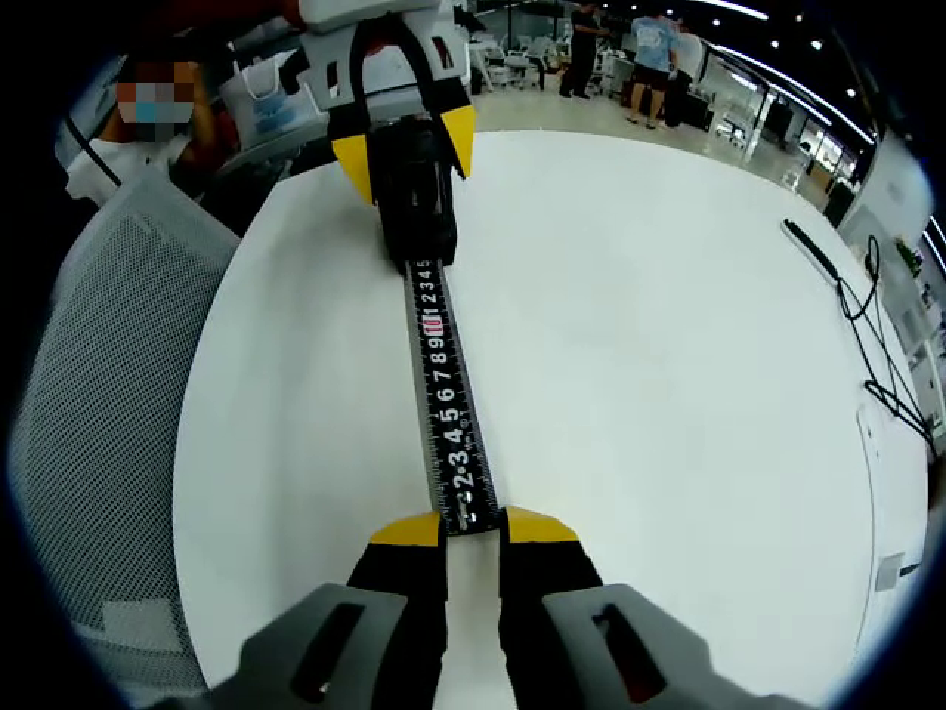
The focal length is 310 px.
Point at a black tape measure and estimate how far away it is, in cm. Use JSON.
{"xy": [458, 466], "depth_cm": 12.4}
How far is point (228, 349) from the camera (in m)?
0.175
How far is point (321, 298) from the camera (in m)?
0.191
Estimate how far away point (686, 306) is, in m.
0.179
